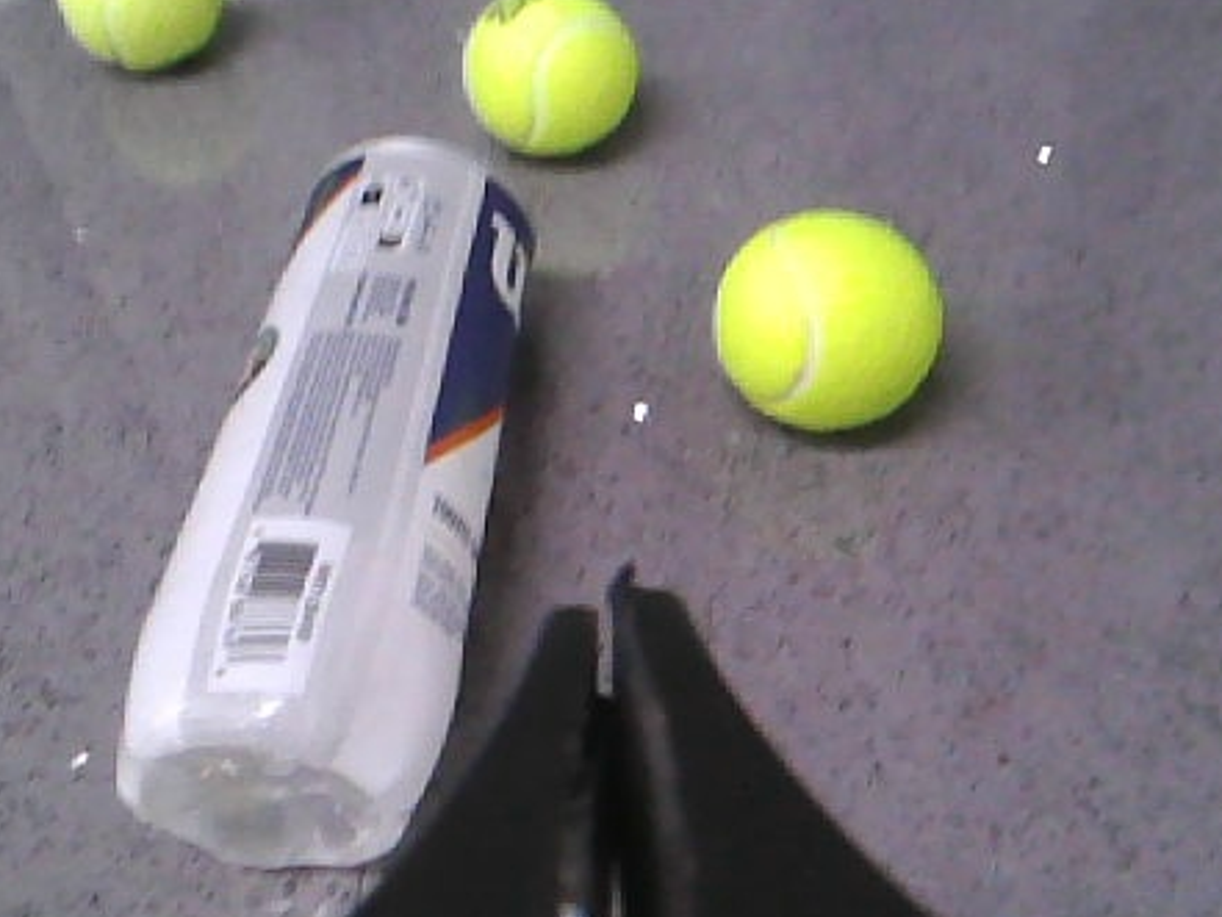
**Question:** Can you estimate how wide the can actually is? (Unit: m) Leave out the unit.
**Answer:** 0.069

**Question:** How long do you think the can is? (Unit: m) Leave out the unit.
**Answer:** 0.213

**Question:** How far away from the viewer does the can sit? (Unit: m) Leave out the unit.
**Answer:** 0.288

